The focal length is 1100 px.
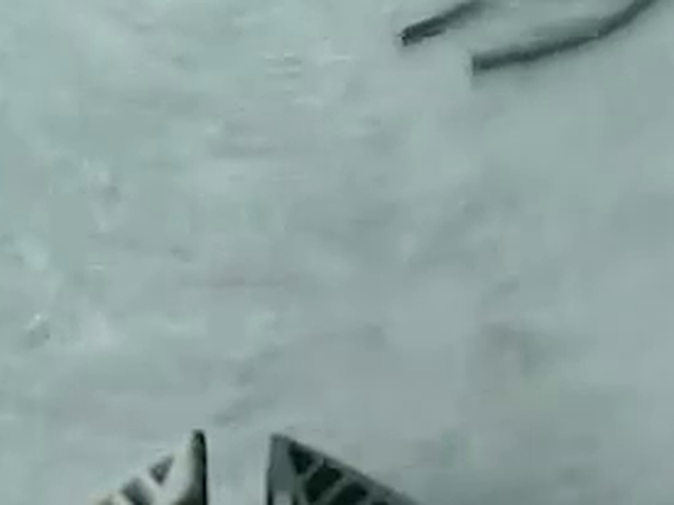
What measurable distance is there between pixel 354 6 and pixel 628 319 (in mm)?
132

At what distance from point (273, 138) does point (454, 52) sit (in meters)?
0.058

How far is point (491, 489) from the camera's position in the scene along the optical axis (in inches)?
8.48

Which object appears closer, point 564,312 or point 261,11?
point 564,312

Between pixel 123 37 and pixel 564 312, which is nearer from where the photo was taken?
pixel 564 312

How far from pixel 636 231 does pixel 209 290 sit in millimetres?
100

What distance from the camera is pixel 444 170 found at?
0.275 meters

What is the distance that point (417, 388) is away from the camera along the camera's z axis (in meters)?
0.232

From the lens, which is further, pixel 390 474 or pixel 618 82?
pixel 618 82

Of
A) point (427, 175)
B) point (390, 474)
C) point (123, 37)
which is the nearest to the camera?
point (390, 474)

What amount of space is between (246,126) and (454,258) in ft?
0.231

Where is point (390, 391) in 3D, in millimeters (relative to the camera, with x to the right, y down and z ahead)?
(11, 29, 231)

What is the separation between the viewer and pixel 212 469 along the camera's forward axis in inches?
8.64

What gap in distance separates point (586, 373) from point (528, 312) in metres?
0.020

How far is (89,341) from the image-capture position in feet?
0.793

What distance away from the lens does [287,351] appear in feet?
0.783

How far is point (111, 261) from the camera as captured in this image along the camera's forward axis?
259 millimetres

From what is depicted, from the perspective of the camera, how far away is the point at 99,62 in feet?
1.018

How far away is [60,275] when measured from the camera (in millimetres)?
255

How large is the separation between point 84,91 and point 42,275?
6.7cm

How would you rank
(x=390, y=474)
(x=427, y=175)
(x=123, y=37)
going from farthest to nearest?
(x=123, y=37), (x=427, y=175), (x=390, y=474)

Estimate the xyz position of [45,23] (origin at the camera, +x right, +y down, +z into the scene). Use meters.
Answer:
(-0.086, -0.067, 0.324)

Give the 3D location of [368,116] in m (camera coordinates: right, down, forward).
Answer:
(0.008, -0.036, 0.290)
